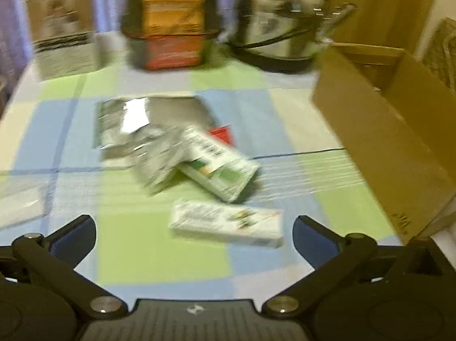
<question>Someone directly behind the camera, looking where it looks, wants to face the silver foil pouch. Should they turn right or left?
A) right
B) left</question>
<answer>B</answer>
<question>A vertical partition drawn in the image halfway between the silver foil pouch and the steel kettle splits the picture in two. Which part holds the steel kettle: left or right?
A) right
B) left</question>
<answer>A</answer>
